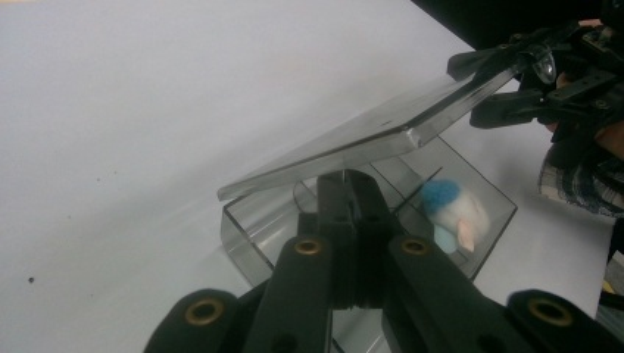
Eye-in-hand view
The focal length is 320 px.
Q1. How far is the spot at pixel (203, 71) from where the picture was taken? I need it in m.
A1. The spot at pixel (203, 71) lies at roughly 0.280 metres from the camera.

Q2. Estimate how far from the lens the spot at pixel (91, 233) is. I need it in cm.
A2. Along the camera's viewing axis, the spot at pixel (91, 233) is 17.9 centimetres out.

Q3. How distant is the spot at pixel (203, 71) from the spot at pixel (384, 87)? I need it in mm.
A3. The 3D distance between the spot at pixel (384, 87) and the spot at pixel (203, 71) comes to 193 millimetres.

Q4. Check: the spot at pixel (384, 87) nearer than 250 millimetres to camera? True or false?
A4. false

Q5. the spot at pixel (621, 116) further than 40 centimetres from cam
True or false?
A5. false

